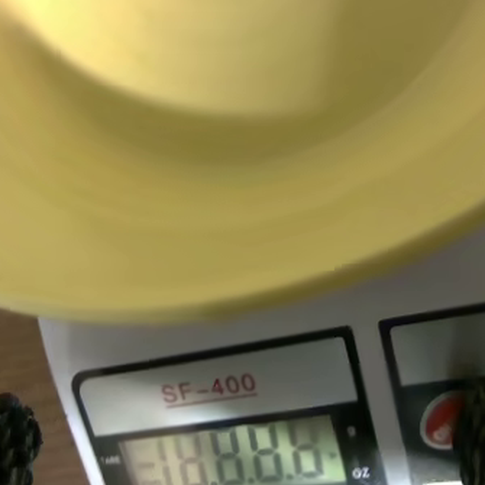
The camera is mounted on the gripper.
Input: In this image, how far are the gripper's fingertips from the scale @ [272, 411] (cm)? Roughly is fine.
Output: From the fingertips, the distance to the scale @ [272, 411] comes to 1 cm.
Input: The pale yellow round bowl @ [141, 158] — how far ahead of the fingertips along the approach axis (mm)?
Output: For the fingertips to be even with the pale yellow round bowl @ [141, 158], the arm must advance 8 mm.
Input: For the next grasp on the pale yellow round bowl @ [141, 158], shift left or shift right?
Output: Relative to the end effector, the pale yellow round bowl @ [141, 158] falls on the left.
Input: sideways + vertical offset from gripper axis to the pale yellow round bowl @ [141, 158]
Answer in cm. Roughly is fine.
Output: To line the gripper up with the pale yellow round bowl @ [141, 158] in its own frame, it should move 2 cm left and 5 cm up.
